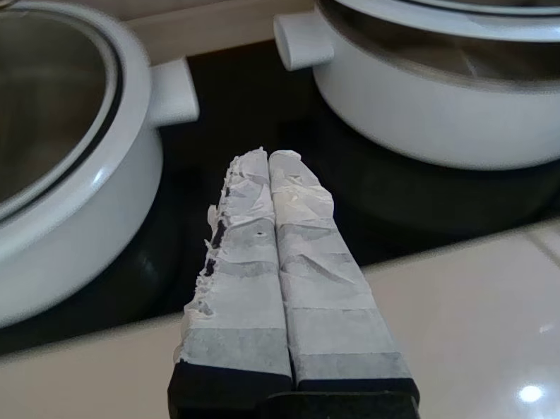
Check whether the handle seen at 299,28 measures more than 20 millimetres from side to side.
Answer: yes
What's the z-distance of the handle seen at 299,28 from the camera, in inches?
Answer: 17.9 inches
